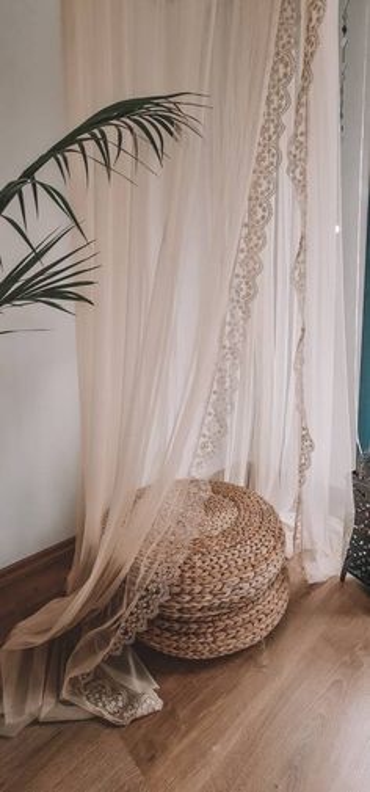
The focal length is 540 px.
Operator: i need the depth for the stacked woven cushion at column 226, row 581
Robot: 1.56 m
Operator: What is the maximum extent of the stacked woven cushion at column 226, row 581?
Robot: 0.53 m
